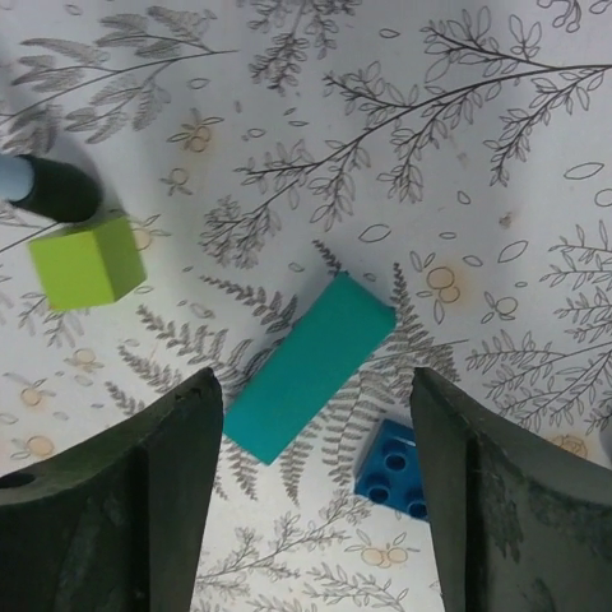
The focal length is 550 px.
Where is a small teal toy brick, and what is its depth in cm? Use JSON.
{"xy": [348, 321], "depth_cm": 18.3}
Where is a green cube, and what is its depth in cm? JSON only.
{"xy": [86, 258], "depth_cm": 17.4}
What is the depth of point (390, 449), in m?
0.200
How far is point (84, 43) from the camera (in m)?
0.175
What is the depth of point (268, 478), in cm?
22.6
